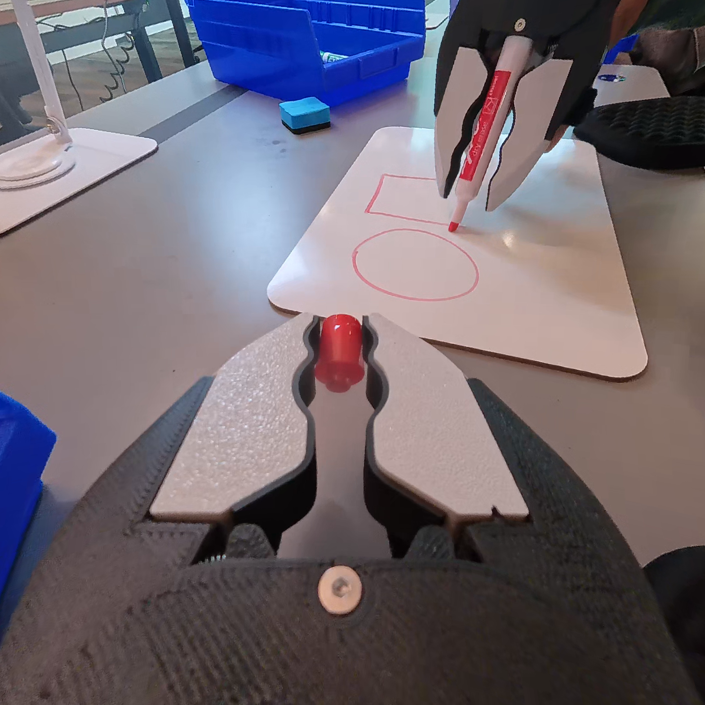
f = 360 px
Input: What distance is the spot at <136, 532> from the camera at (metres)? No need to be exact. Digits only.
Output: 0.06
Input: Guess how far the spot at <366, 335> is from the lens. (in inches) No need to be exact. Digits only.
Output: 5
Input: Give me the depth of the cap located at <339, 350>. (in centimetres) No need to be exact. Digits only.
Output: 13
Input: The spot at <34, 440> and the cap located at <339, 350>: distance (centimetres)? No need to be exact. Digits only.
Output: 13
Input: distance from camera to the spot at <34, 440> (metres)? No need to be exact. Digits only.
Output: 0.14
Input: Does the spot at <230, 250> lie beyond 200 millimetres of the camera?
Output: Yes.
